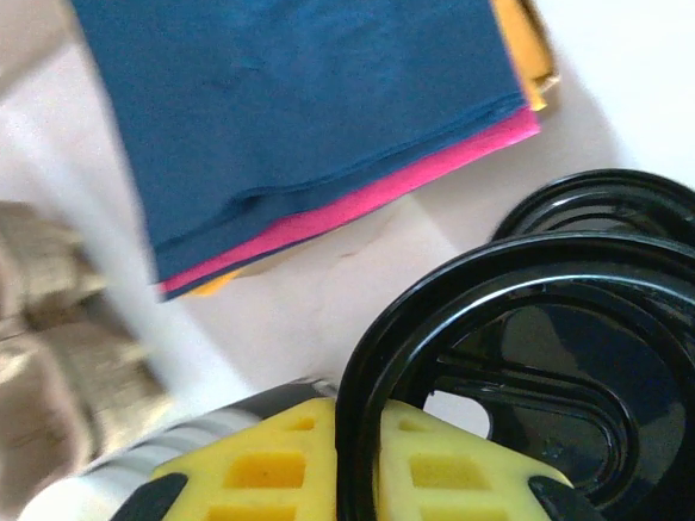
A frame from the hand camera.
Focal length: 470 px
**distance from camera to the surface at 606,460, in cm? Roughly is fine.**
10

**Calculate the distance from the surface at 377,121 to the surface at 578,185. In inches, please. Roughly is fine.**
3

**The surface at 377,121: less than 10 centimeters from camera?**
No.

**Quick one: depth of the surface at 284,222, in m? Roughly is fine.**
0.22

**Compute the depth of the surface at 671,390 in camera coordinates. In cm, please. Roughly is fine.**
10

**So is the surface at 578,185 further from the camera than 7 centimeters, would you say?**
Yes.

